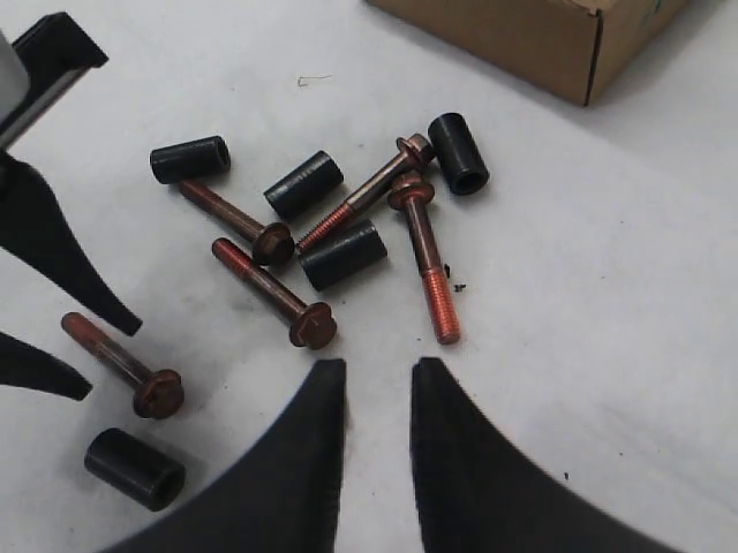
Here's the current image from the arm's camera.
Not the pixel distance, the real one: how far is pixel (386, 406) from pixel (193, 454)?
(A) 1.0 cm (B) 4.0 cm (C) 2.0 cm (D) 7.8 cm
D

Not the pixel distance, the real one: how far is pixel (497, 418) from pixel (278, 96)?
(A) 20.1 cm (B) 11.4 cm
A

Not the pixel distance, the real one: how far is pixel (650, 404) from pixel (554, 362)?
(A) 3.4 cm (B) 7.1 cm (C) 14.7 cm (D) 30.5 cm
A

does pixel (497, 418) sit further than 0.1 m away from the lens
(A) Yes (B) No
A

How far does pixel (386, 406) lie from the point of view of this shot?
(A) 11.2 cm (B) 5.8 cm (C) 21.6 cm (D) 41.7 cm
C

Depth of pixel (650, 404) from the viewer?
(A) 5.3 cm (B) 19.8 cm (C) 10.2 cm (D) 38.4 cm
B

